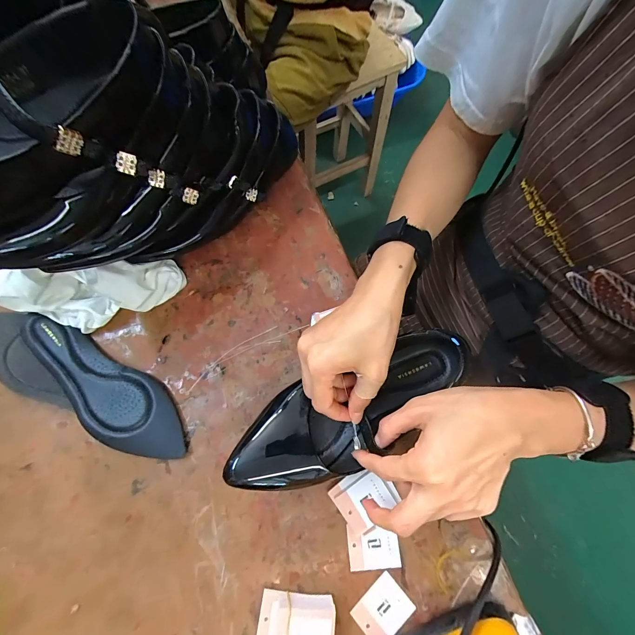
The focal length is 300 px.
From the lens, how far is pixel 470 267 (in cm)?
35.7

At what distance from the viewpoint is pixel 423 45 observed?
270 millimetres

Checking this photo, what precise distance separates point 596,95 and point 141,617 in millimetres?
536

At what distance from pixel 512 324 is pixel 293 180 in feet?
1.102

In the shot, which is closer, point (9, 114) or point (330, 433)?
point (9, 114)

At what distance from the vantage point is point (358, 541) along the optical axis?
0.294 metres

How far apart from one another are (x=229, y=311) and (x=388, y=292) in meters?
0.200

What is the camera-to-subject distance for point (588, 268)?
8.84 inches

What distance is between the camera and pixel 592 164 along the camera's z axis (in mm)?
188

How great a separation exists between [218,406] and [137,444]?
8.7 cm

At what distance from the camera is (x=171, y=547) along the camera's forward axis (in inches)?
11.47

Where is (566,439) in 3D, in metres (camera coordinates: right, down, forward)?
(0.186, 0.091, 0.222)

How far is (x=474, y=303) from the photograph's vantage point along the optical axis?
13.93 inches

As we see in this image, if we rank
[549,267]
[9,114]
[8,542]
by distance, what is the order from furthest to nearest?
1. [8,542]
2. [549,267]
3. [9,114]

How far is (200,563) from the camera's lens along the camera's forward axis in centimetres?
28.9

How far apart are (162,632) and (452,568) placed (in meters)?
0.276

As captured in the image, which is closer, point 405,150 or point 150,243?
point 150,243

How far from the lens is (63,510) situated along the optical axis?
0.981 feet

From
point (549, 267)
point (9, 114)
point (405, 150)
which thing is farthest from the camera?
point (405, 150)

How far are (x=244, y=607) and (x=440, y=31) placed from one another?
54.6 cm

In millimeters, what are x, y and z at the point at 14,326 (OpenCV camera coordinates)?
(-353, 11, 348)

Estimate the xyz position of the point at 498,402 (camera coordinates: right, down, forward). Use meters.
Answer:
(0.136, 0.064, 0.225)

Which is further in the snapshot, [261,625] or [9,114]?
[261,625]
